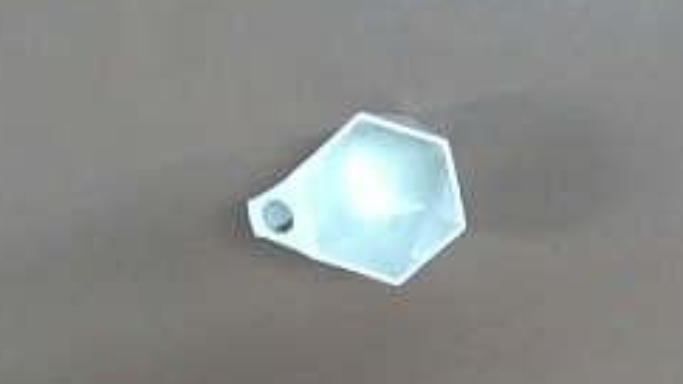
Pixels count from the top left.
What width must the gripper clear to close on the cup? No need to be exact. 102mm
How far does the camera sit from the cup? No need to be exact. 620mm
